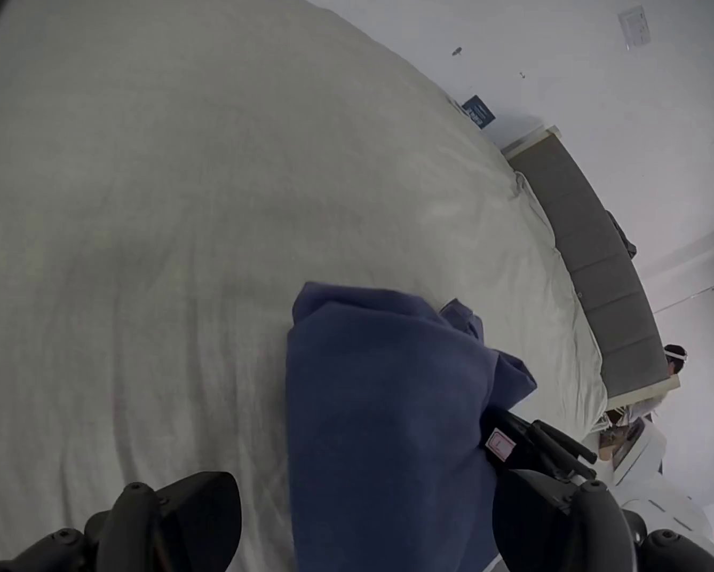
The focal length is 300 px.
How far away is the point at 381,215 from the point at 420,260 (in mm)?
54

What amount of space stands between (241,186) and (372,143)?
193mm

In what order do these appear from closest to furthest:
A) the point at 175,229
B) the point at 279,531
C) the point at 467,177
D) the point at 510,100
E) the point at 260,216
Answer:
the point at 279,531
the point at 175,229
the point at 260,216
the point at 467,177
the point at 510,100

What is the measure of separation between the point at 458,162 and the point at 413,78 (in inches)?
15.37

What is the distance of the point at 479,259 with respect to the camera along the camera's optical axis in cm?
39.1

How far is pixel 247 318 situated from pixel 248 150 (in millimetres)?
117

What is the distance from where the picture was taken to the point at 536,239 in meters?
0.858

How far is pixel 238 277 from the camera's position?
0.142 meters

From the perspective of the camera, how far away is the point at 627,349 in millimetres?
762

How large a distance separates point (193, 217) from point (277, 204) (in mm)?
55

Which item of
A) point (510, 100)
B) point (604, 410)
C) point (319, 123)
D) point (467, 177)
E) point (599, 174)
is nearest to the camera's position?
point (319, 123)

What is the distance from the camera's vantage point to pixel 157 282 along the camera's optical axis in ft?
0.373

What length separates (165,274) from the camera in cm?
11.8

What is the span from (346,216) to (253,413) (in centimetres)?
15.4

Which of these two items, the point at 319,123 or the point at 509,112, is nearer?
the point at 319,123

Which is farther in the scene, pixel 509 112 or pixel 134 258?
pixel 509 112

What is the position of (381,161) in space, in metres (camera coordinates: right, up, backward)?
(0.024, 0.133, -0.305)

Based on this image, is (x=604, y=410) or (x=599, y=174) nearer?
(x=604, y=410)

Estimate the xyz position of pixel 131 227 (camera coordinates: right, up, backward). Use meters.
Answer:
(-0.102, 0.031, -0.113)

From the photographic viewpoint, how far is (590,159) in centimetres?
137.8

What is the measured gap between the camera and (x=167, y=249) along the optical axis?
123mm

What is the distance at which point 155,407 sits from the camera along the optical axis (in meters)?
0.092

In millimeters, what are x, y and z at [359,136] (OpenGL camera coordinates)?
(2, 159, -300)
